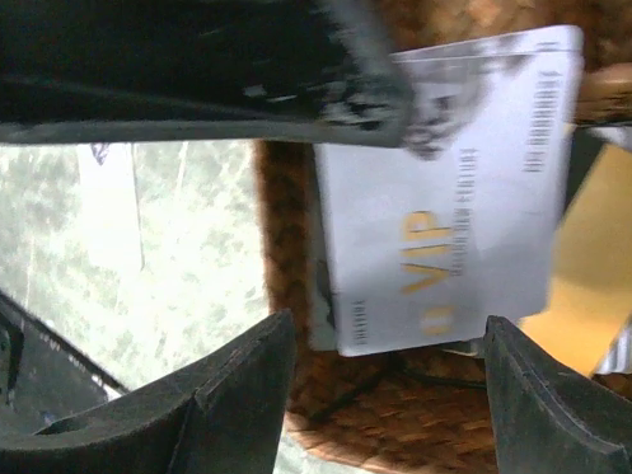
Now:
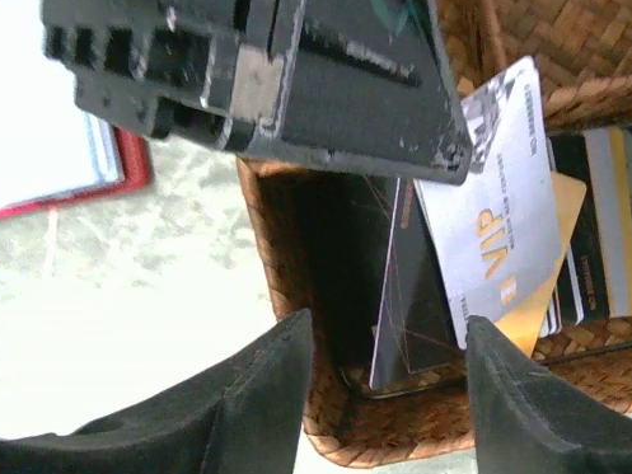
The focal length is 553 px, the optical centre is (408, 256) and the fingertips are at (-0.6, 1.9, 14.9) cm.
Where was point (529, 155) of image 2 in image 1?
[526, 152]
